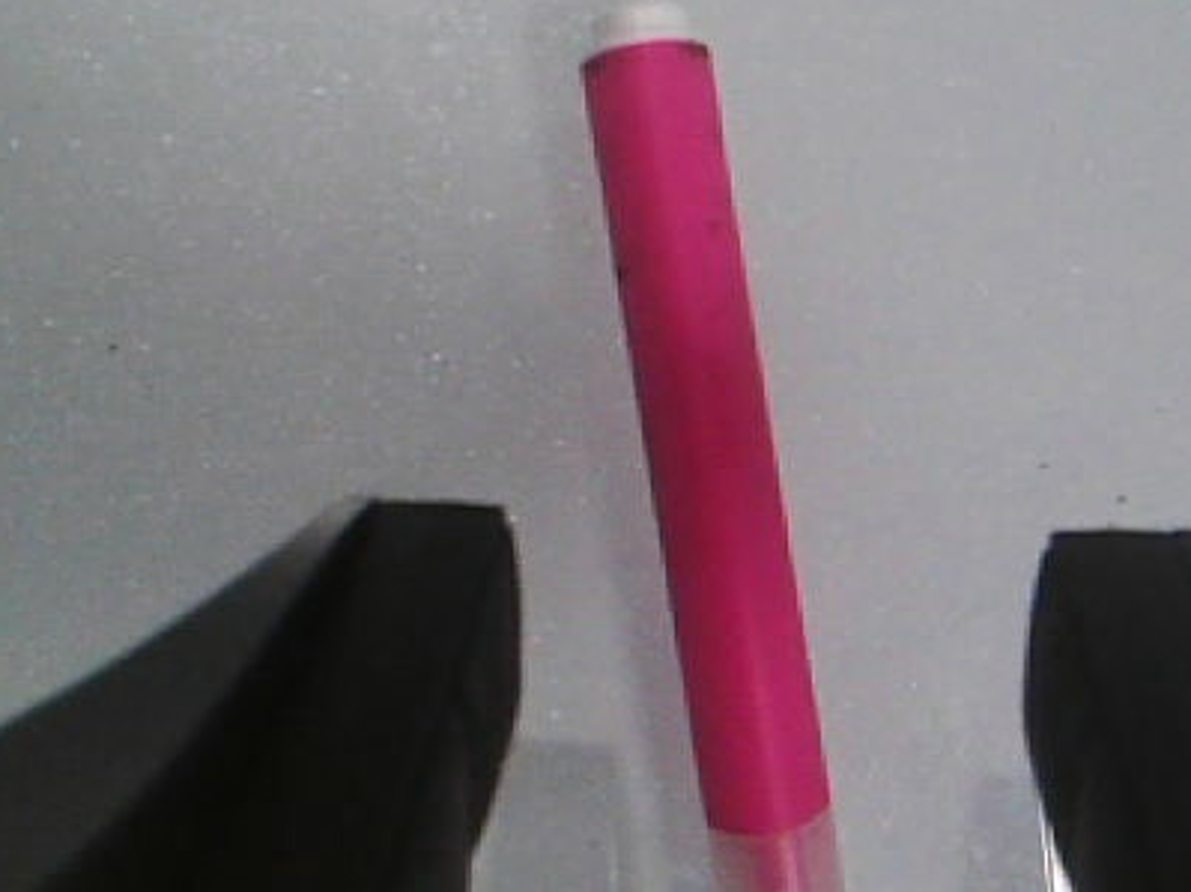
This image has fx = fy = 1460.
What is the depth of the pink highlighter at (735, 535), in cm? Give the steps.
Actual size ≈ 1.5 cm
Edge pixels: (663, 547), (787, 527)
Apparent size = √((787 − 663)² + (547 − 527)²) = 126 px
Distance = focal length × actual size / apparent size = 1460 × 1.5 / 126 = 17.4 cm
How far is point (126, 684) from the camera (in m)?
0.082
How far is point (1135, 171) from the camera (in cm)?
19.5
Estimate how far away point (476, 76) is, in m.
0.182
